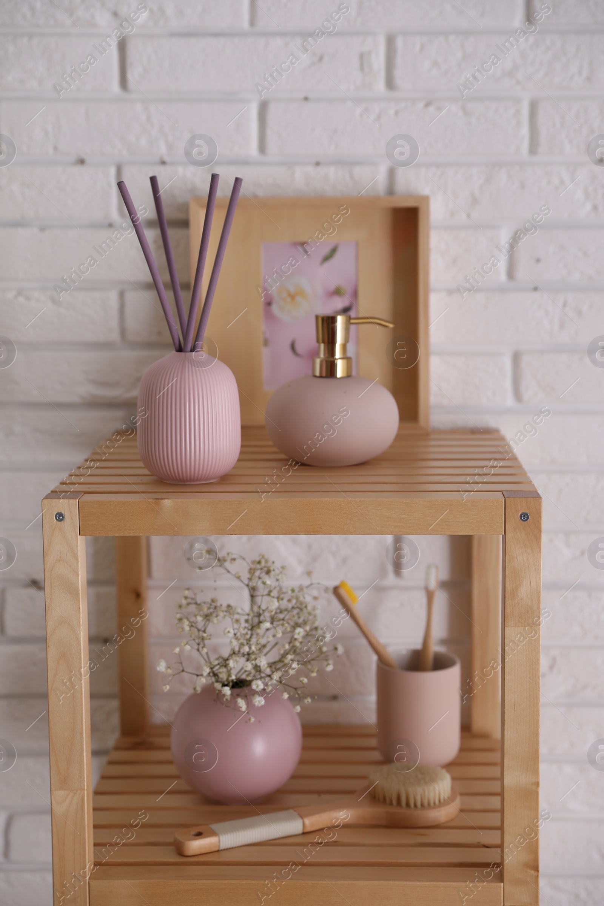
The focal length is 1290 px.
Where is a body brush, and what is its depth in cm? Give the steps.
Position in the image: (356, 808)
Opposite edges: (174, 843), (453, 789)
Apparent size = sqrt((453 - 174)**2 + (843 - 789)**2) = 284 px
Physical size ~ 23.1 cm
Depth = focal length * physical size / apparent size = 1290 * 23.1 / 284 = 104.9 cm
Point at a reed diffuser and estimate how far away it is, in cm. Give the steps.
Position in the image: (188, 372)
Opposite edges: (153, 176), (191, 483)
Apparent size = sqrt((191 - 153)**2 + (483 - 176)**2) = 309 px
Physical size ~ 23.4 cm
Depth = focal length * physical size / apparent size = 1290 * 23.4 / 309 = 97.7 cm
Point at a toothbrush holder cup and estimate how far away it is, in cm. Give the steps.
Position in the image: (419, 709)
Opposite edges: (416, 763), (418, 650)
Apparent size = sqrt((418 - 416)**2 + (763 - 650)**2) = 113 px
Physical size ~ 9.7 cm
Depth = focal length * physical size / apparent size = 1290 * 9.7 / 113 = 110.7 cm
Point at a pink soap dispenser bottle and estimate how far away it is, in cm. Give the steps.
Position in the image: (333, 405)
Opposite edges: (321, 465), (348, 315)
Apparent size = sqrt((348 - 321)**2 + (465 - 315)**2) = 152 px
Physical size ~ 12.1 cm
Depth = focal length * physical size / apparent size = 1290 * 12.1 / 152 = 102.7 cm
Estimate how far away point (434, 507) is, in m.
0.938
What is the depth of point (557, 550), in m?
1.208
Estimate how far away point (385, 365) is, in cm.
117.5
